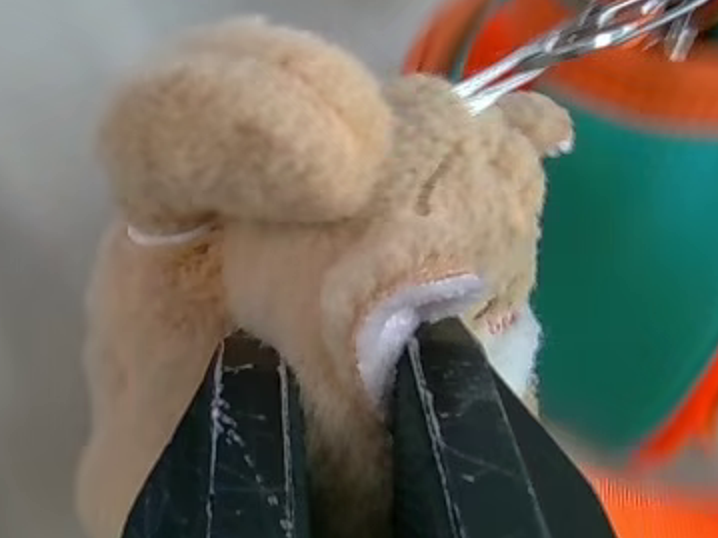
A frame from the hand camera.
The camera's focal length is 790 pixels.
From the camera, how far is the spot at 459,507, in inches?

2.5

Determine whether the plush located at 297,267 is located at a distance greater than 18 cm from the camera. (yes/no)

no

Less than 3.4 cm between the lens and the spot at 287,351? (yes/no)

no

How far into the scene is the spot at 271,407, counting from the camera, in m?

0.070

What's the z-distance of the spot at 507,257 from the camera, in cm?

8.9

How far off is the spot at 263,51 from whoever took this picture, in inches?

3.5

